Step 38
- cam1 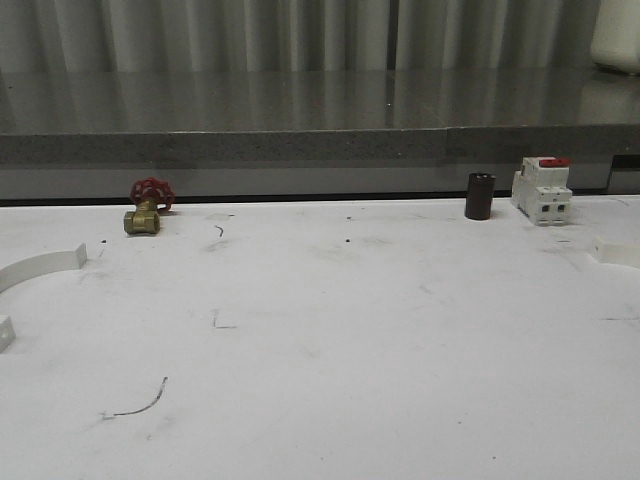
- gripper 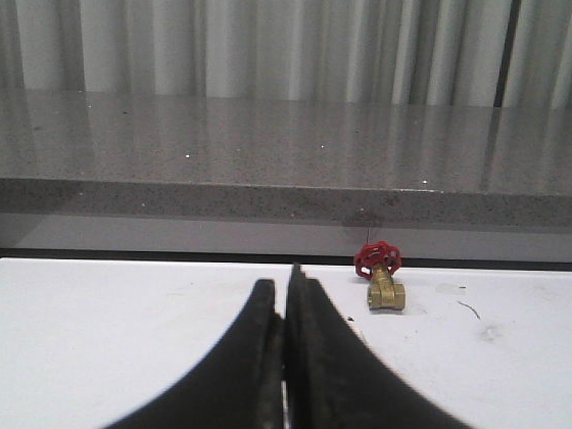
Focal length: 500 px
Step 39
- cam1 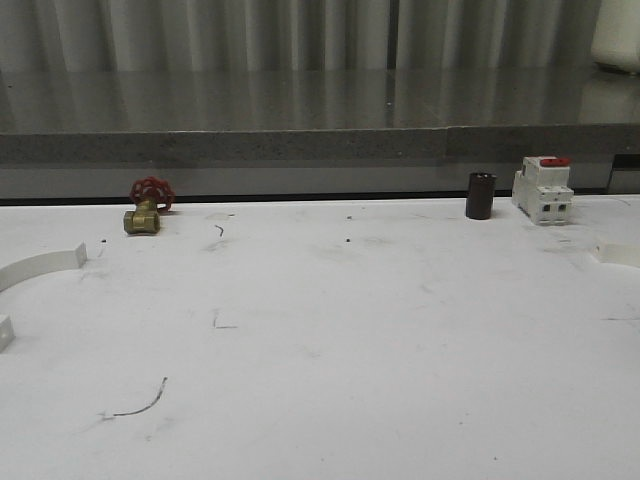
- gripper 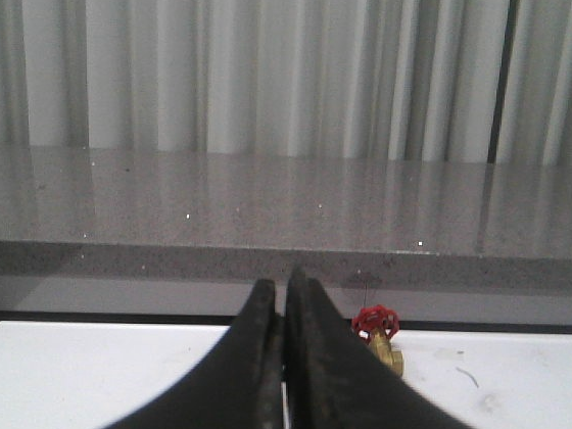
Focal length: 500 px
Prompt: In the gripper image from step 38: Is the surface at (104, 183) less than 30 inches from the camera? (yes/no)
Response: yes

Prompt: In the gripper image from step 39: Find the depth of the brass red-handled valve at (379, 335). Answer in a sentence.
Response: The range from the camera to the brass red-handled valve at (379, 335) is 21 inches.

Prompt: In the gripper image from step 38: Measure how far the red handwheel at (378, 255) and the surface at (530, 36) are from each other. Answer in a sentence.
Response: The red handwheel at (378, 255) and the surface at (530, 36) sit about 34 inches from each other.

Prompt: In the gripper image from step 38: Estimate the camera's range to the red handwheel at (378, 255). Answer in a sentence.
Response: The scene depth at the red handwheel at (378, 255) is 21 inches.

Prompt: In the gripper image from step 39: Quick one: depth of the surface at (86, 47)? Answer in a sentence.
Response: The surface at (86, 47) lies at roughly 43 inches from the camera.

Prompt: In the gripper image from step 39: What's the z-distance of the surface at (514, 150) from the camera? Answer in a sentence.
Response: The surface at (514, 150) is at a depth of 47 inches.

